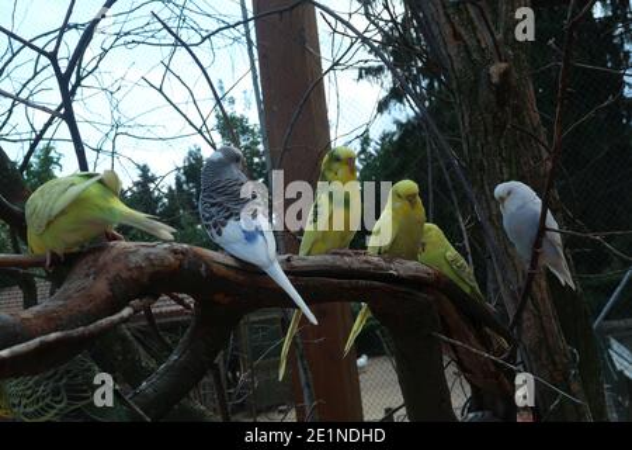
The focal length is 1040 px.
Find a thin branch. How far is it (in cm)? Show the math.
Location: (506, 364)
Opposite edges: (433, 332), (586, 405)
Span in the image = √((586 − 433)² + (405 − 332)²) = 170 px
Real span ≈ 14.4 cm
Depth = focal length × real span / span in the image = 1040 × 14.4 / 170 = 88.1 cm
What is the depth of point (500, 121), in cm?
105.1
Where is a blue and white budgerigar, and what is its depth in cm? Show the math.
Location: (240, 220)
Opposite edges: (207, 159), (313, 324)
Span in the image = √((313 − 207)² + (324 − 159)²) = 196 px
Real span ≈ 16.8 cm
Depth = focal length × real span / span in the image = 1040 × 16.8 / 196 = 89.1 cm
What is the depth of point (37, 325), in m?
0.725
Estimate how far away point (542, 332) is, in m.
1.042
